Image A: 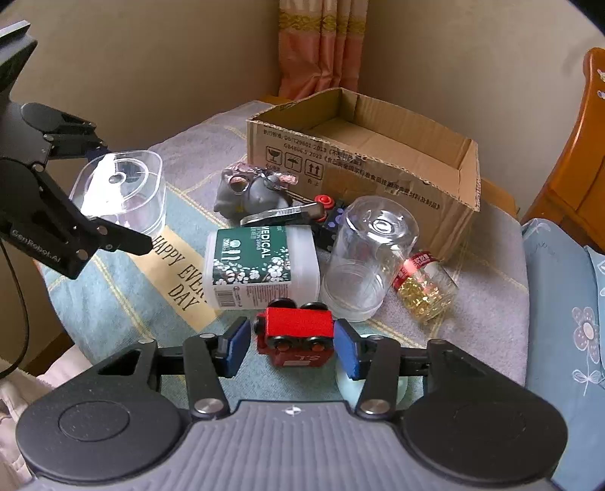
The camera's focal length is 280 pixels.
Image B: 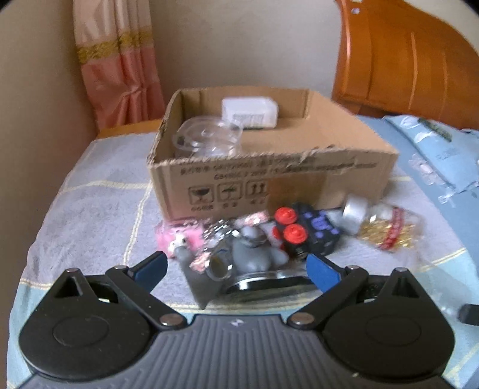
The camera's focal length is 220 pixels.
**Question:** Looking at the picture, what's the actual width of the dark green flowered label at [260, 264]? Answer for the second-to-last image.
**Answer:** That'd be about 54mm.

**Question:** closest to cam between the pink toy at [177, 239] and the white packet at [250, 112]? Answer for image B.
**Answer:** The pink toy is in front.

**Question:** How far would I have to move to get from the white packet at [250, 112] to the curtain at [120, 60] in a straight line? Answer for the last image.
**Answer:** 451mm or so.

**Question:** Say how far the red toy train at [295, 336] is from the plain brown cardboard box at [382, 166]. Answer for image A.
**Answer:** Just about 170mm.

